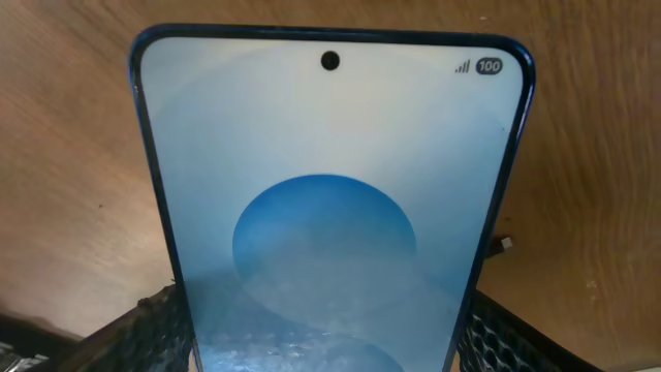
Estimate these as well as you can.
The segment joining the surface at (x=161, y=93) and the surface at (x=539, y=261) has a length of 31 centimeters.
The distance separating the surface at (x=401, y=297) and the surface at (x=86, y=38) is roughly 18 centimeters.
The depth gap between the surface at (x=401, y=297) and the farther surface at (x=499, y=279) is 21 centimeters.
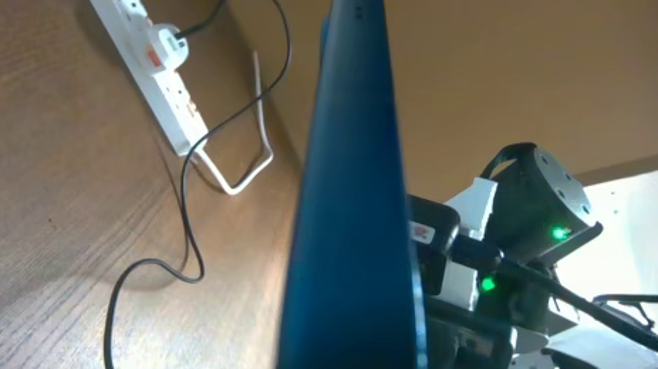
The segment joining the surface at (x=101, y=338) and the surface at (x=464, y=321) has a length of 31 centimeters.
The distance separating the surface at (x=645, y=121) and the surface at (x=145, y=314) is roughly 94 centimeters.
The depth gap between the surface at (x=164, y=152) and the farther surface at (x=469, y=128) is 39 centimeters.
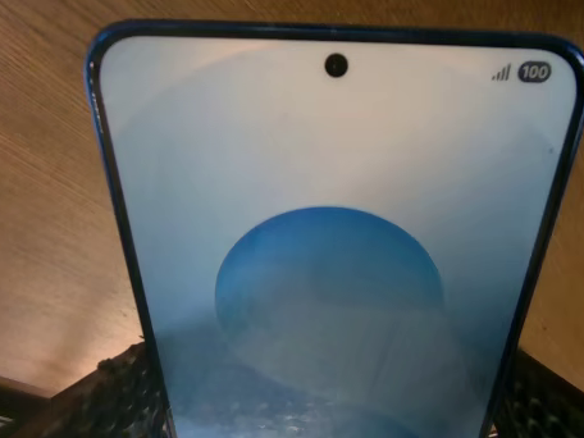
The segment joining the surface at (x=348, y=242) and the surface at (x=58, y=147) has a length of 18 centimeters.
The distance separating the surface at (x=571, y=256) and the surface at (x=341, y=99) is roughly 25 centimeters.
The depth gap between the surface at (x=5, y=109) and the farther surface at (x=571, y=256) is 5 centimeters.
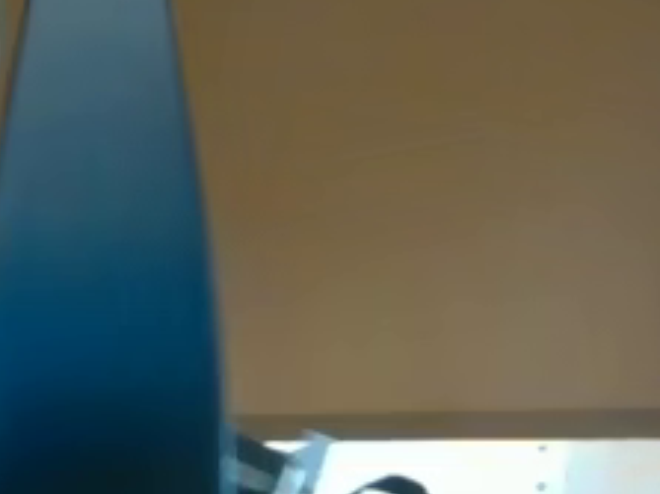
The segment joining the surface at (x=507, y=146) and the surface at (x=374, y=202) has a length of 13 centimeters.
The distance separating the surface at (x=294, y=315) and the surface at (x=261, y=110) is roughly 23 centimeters.
